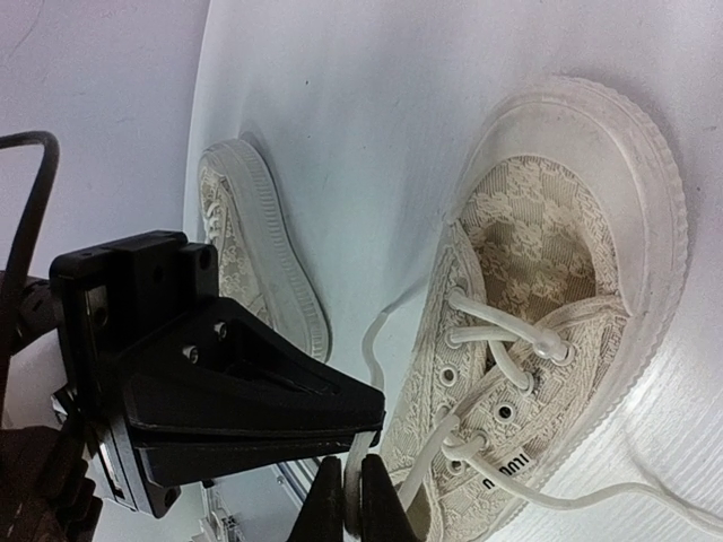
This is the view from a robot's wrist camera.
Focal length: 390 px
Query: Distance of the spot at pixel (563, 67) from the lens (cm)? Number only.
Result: 13.9
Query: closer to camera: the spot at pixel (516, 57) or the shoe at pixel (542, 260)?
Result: shoe at pixel (542, 260)
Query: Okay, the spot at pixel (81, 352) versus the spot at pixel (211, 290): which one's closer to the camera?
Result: spot at pixel (81, 352)
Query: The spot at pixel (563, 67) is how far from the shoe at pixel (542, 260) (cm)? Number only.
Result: 9.0
